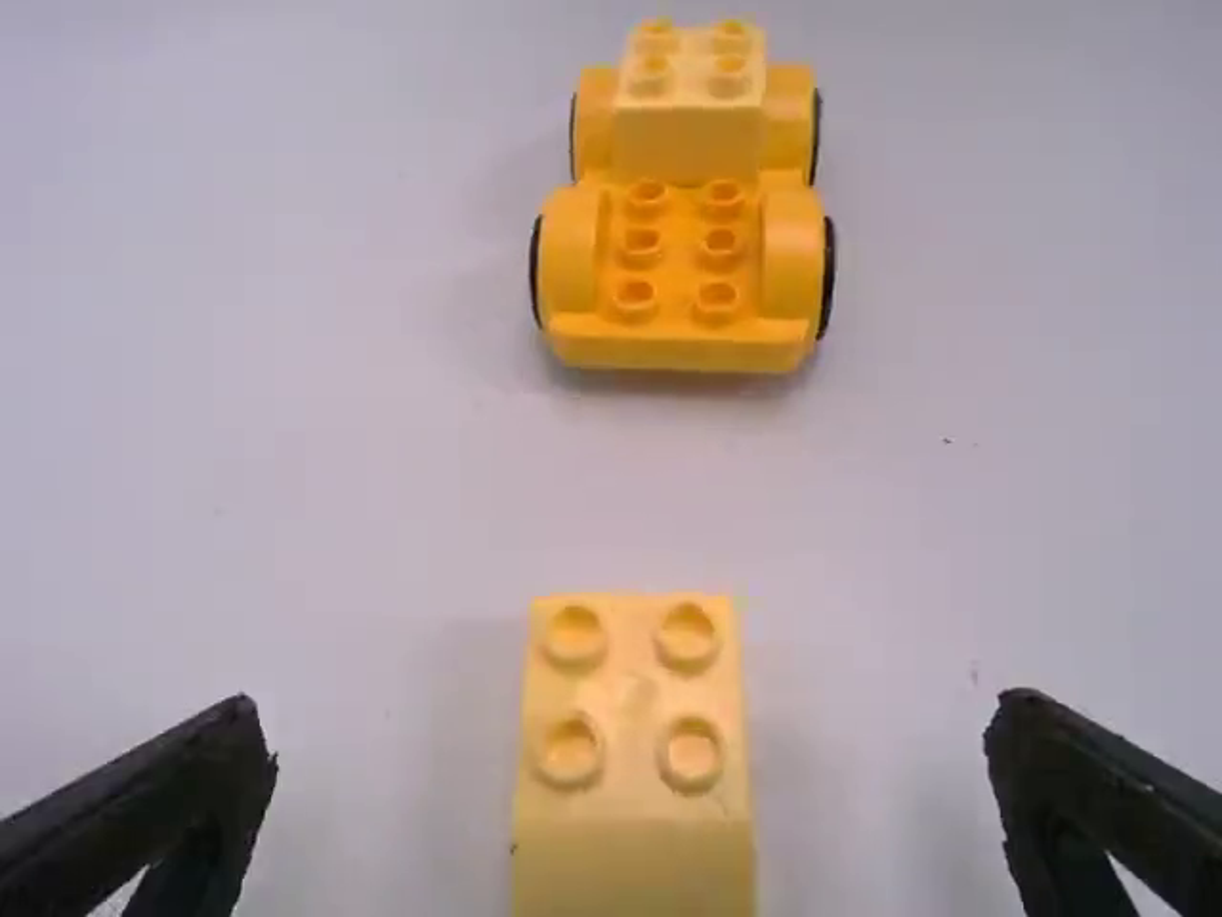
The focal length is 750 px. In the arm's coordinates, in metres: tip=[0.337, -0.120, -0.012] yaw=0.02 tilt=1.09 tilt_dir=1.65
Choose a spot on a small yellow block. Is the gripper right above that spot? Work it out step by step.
Small yellow block: pixel (631, 841)
Spot straight below the gripper: (636, 748)
Gap right in the picture ≈ -0.001 m
Gap up in the picture ≈ -0.012 m
Picture right, in the arm's axes = (cos(yaw), sin(yaw)) = (cos(0.02), sin(0.02)) = (1.000, 0.020)
Picture up, in the arm's axes = (-sin(yaw), cos(yaw)) = (-0.020, 1.000)
Move = gap right · picture right + gap up · picture up = -0.001 · (1.000, 0.020) + (-0.012) · (-0.020, 1.000) = (-0.001, -0.012) m
Goal = tip + move = (0.337, -0.120) + (-0.001, -0.012) = (0.336, -0.132) m
Length of the move = √((-0.001)² + (-0.012)²) = 0.012 m
Lined up (within 0.02 m)? 0.012 < 0.02, so yes
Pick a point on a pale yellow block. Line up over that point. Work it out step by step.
Pale yellow block: pixel (688, 115)
Spot straight below the gripper: (636, 748)
Gap right in the picture ≈ 0.015 m
Gap up in the picture ≈ 0.124 m
Picture right, in the arm's axes = (cos(yaw), sin(yaw)) = (cos(0.02), sin(0.02)) = (1.000, 0.020)
Picture up, in the arm's axes = (-sin(yaw), cos(yaw)) = (-0.020, 1.000)
Move = gap right · picture right + gap up · picture up = 0.015 · (1.000, 0.020) + 0.124 · (-0.020, 1.000) = (0.013, 0.124) m
Goal = tip + move = (0.337, -0.120) + (0.013, 0.124) = (0.350, 0.004) m
Length of the move = √(0.013² + 0.124²) = 0.125 m
Lined up to begin with (within 0.02 m)? 0.125 ≥ 0.02, so no
